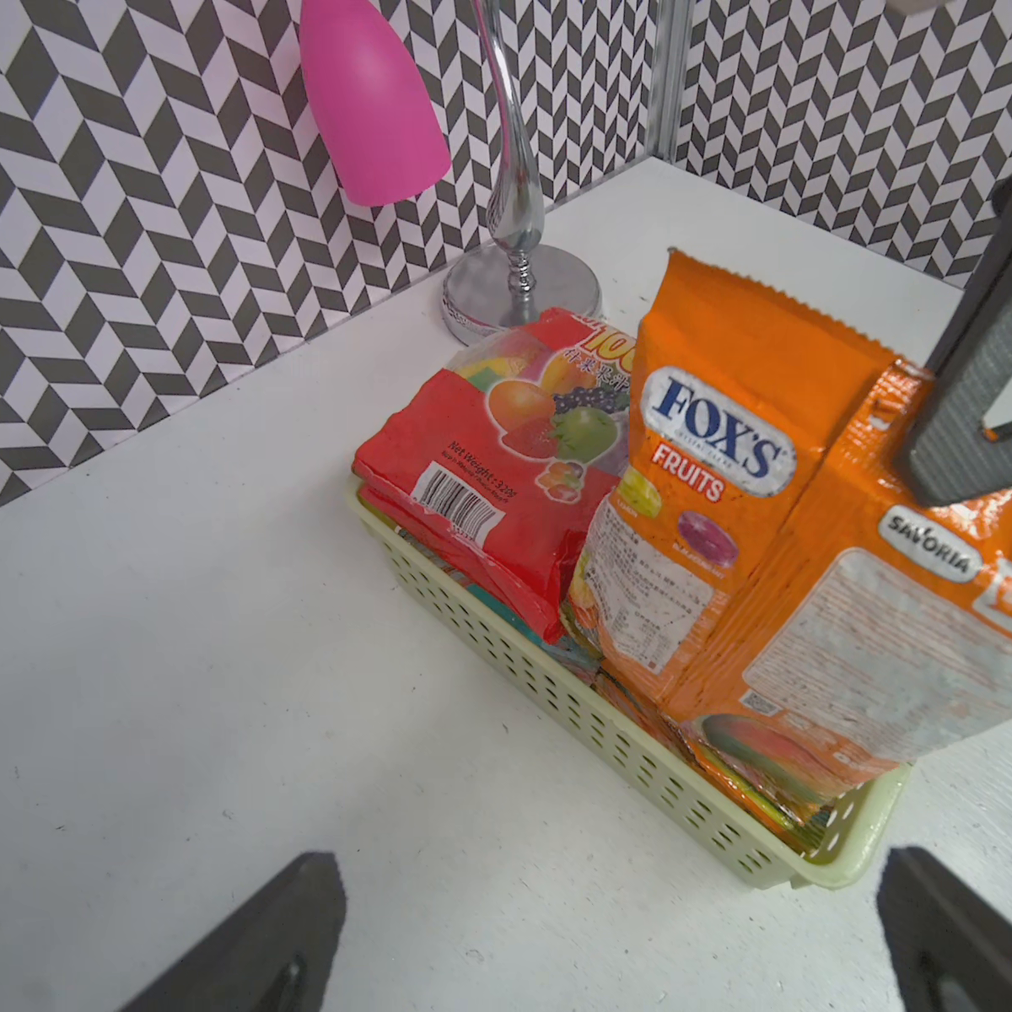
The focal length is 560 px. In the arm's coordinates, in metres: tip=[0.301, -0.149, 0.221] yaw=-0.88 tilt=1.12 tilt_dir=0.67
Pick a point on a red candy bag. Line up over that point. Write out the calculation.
Red candy bag: at (493, 465)
Where the gripper would land: (566, 949)
Gap right in the image: about -0.038 m
Gap up in the image: about 0.181 m
Image right, in the arm's axes = (cos(yaw), sin(yaw)) = (cos(-0.88), sin(-0.88)) = (0.637, -0.771)
Image up, in the arm's axes = (-sin(yaw), cos(yaw)) = (0.771, 0.637)
Move = gap right * image right + gap up * image up = -0.038 * (0.637, -0.771) + 0.181 * (0.771, 0.637) = (0.115, 0.145) m
New position = tip + move = (0.301, -0.149) + (0.115, 0.145) = (0.416, -0.004) m
Distance to move = sqrt(0.115^2 + 0.145^2) = 0.185 m
Lined up already (within 0.02 m)? 0.185 >= 0.02, so no
